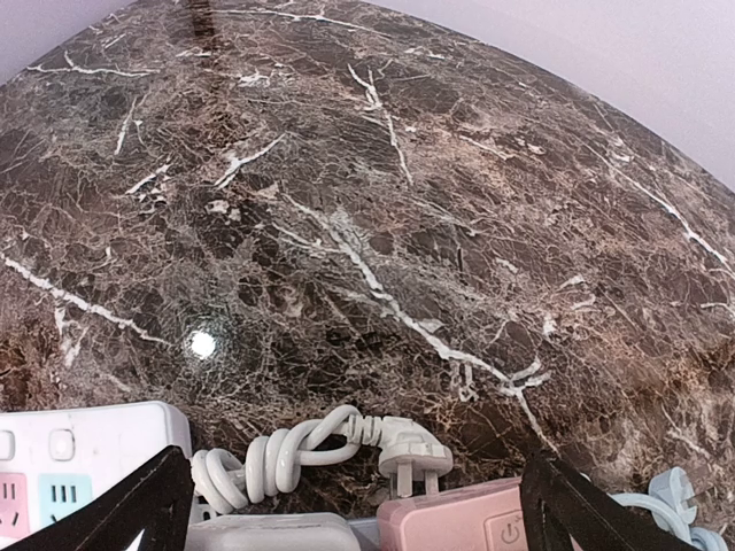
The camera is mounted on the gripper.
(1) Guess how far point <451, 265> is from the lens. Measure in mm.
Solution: Around 235 millimeters.
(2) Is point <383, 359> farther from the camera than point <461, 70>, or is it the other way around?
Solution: Point <461, 70> is the more distant one.
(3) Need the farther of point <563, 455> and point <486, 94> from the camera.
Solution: Point <486, 94> is more distant.
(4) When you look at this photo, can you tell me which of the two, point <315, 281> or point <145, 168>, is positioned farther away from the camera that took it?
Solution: Point <145, 168>, it's more distant.
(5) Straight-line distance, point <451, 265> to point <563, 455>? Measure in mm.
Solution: About 130 millimeters.
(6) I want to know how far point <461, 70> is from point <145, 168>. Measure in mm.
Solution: 312 millimeters
